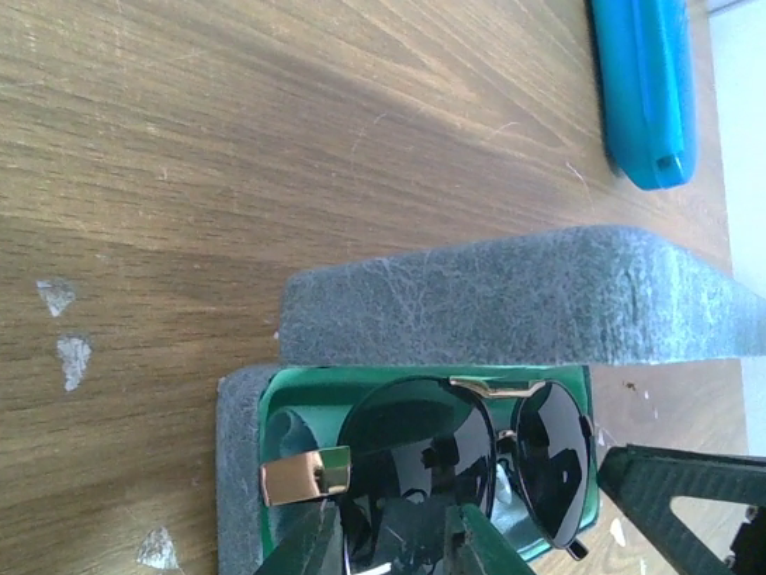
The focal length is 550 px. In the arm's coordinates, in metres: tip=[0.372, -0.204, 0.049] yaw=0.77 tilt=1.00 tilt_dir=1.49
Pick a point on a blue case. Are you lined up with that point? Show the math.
Blue case: at (640, 34)
Where the gripper would land, going straight down: (350, 533)
Gap right in the image ≈ 0.203 m
Gap up in the image ≈ 0.215 m
Image right, in the arm's axes = (cos(yaw), sin(yaw)) = (cos(0.77), sin(0.77)) = (0.718, 0.696)
Image up, in the arm's axes = (-sin(yaw), cos(yaw)) = (-0.696, 0.718)
Move = gap right × image right + gap up × image up = 0.203 × (0.718, 0.696) + 0.215 × (-0.696, 0.718) = (-0.004, 0.296) m
Target = tip + move = (0.372, -0.204) + (-0.004, 0.296) = (0.368, 0.092) m
Distance to move = √((-0.004)² + 0.296²) = 0.296 m
Lined up (within 0.02 m)? 0.296 ≥ 0.02, so no
